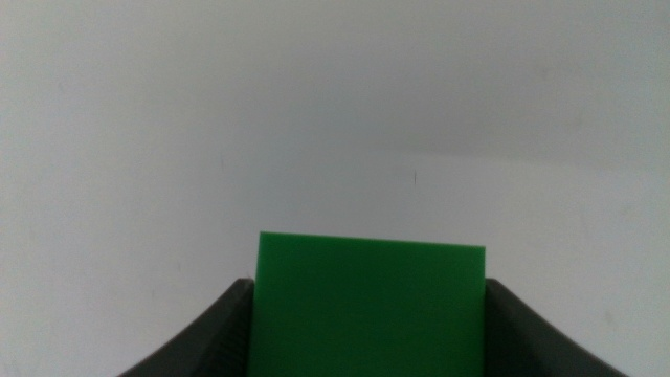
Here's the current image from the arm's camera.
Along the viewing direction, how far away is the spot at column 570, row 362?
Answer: 7.9 cm
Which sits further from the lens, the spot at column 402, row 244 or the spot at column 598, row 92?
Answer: The spot at column 598, row 92
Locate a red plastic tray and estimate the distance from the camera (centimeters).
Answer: No red plastic tray in view
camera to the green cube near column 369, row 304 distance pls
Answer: 10.4 cm
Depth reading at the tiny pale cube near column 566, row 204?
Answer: Tiny pale cube not visible
